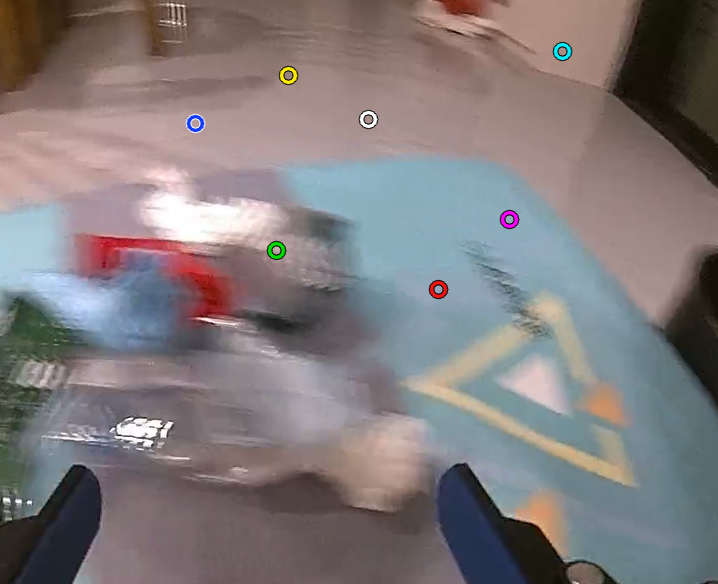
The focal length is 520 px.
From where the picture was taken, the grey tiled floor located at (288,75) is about 1.408 meters away.
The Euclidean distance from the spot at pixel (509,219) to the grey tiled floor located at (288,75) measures 1.204 meters.
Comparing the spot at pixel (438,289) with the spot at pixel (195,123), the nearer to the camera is the spot at pixel (438,289).
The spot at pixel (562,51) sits 2.001 meters from the camera.
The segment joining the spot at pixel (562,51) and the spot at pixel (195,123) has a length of 1.728 meters.
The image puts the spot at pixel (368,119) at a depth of 1.253 meters.
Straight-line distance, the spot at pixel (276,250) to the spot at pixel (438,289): 0.110 meters.
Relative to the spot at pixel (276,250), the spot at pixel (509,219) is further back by 0.138 meters.
